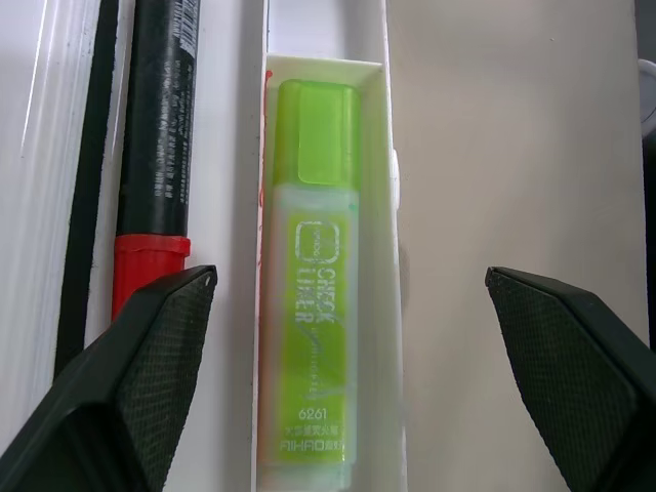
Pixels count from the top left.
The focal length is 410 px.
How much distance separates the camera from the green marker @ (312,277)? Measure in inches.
4.5 in.
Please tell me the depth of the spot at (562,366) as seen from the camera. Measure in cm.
7.2 cm.
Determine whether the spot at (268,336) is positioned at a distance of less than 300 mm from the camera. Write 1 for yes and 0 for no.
1
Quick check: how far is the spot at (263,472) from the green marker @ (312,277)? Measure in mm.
54 mm.
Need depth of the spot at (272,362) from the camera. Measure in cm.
11.1 cm.
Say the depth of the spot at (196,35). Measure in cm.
12.4 cm.
